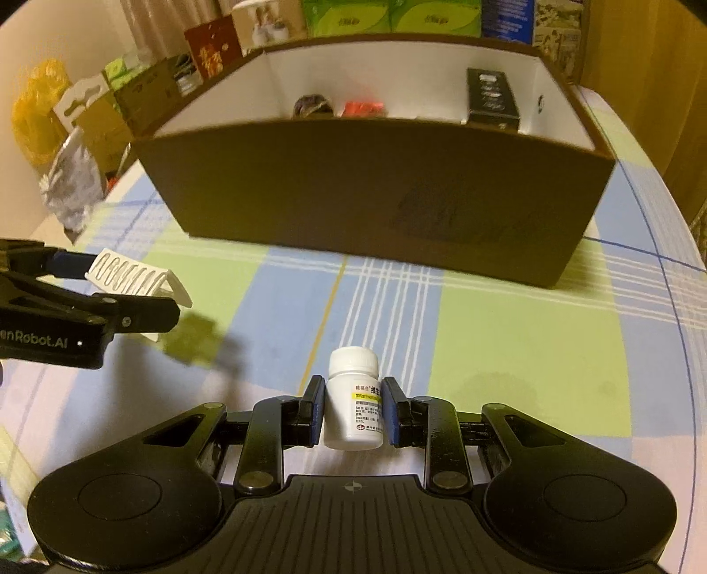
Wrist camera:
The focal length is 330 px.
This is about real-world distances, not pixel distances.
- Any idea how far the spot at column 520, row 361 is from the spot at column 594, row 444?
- Just about 0.077 meters.
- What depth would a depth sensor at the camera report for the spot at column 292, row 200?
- Depth: 0.219 meters.
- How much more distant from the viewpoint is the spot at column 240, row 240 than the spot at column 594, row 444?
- It's 0.132 meters farther away.
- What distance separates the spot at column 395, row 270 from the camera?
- The camera is 0.243 meters from the spot at column 395, row 270.
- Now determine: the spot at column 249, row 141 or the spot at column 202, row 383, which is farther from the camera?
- The spot at column 202, row 383 is more distant.
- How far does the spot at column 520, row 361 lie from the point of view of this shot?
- Its depth is about 0.190 meters.
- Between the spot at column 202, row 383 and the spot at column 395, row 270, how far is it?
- My estimate is 0.162 meters.
